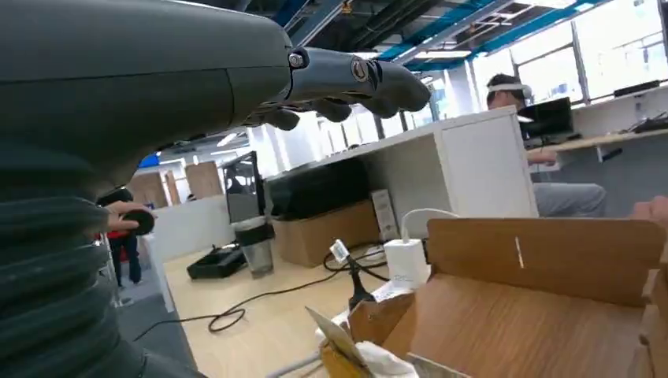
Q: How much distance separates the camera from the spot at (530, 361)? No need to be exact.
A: 22 cm
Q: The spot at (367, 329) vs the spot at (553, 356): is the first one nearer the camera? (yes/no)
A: no
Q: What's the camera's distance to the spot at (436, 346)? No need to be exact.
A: 27 cm
